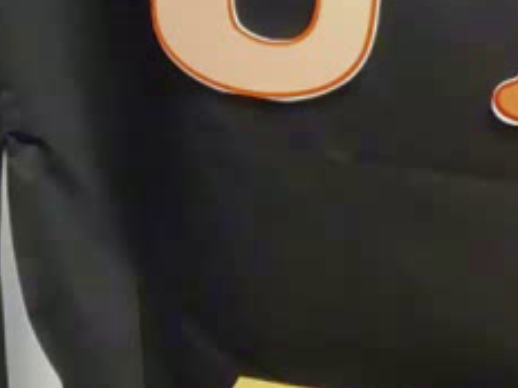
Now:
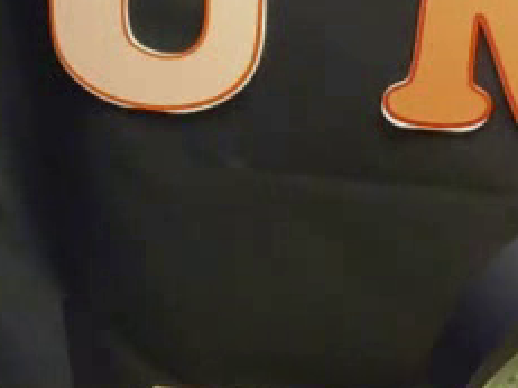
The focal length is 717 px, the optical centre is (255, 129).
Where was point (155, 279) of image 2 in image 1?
[245, 268]
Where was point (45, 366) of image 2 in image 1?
[119, 355]
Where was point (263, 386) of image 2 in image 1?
[349, 380]
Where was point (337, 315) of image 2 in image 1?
[429, 310]
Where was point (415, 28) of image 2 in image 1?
out of view
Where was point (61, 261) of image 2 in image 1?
[144, 246]
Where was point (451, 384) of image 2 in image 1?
out of view
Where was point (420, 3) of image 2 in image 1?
out of view
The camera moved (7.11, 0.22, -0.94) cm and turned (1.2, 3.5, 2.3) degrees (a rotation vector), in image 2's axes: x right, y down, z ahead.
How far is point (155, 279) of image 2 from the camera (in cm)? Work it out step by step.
Same point in image 1: (245, 268)
Lens distortion: too large to triangulate
Estimated depth ≈ 92.3 cm
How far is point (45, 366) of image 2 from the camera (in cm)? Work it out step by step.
Same point in image 1: (119, 355)
Lens distortion: too large to triangulate
Estimated depth ≈ 104.2 cm
